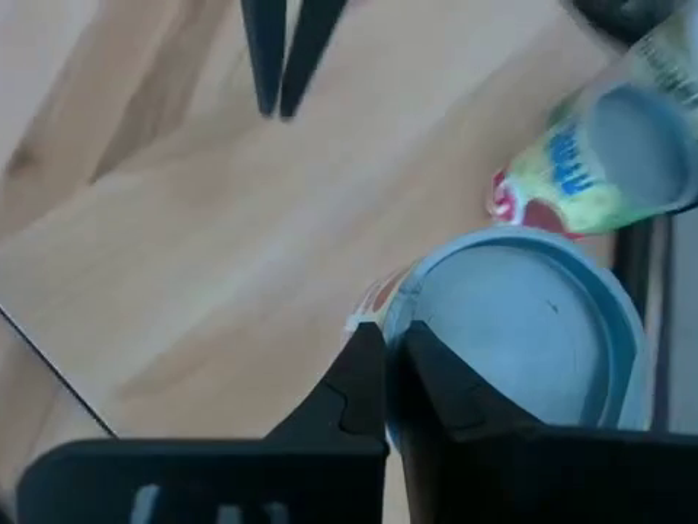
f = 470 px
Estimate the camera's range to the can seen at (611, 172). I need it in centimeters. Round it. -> The can seen at (611, 172) appears at a camera distance of 20cm.
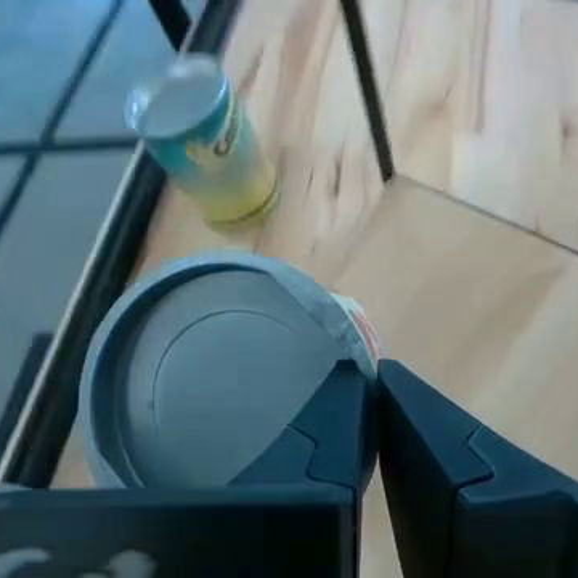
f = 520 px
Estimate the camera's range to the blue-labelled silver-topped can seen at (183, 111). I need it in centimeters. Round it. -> The blue-labelled silver-topped can seen at (183, 111) appears at a camera distance of 31cm.
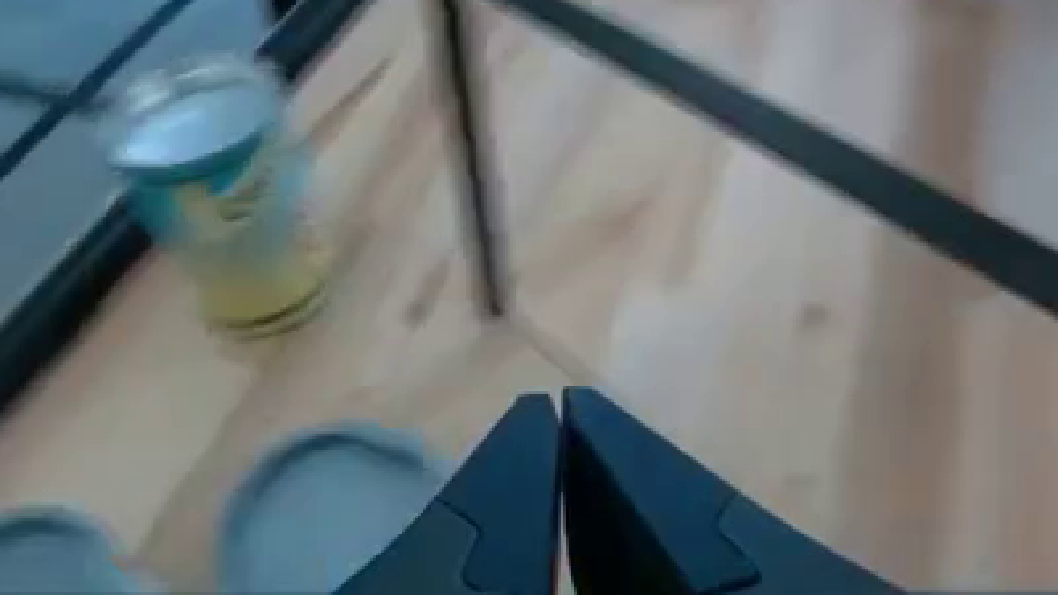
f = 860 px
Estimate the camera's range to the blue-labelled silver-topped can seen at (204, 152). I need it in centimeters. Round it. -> The blue-labelled silver-topped can seen at (204, 152) appears at a camera distance of 31cm.
